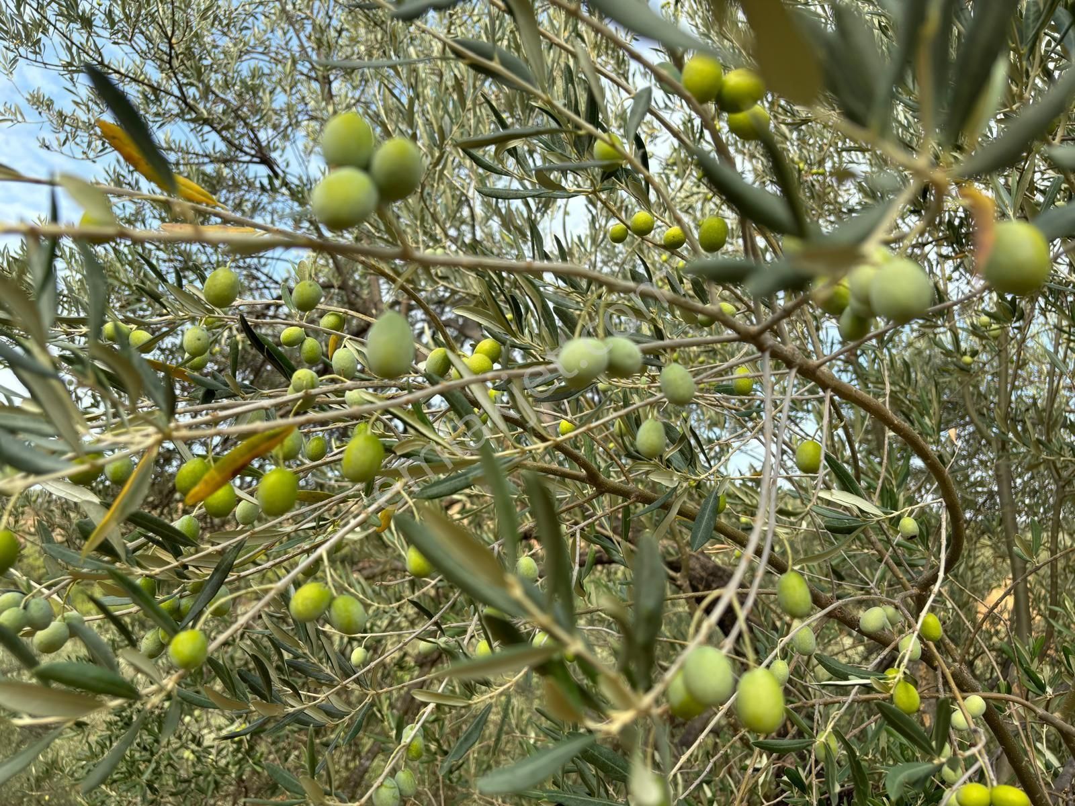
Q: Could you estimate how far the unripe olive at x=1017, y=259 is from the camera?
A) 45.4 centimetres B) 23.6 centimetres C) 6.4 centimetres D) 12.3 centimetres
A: B)
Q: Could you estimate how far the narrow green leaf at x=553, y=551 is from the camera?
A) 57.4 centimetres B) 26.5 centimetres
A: B)
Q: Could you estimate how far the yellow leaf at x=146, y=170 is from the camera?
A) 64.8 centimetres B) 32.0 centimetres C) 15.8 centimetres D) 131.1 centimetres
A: B)
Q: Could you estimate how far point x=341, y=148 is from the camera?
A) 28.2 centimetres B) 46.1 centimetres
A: A)
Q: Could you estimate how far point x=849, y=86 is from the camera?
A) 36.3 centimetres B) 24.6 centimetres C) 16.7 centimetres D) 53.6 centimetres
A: B)
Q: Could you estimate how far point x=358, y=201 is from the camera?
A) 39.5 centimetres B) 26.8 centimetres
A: B)
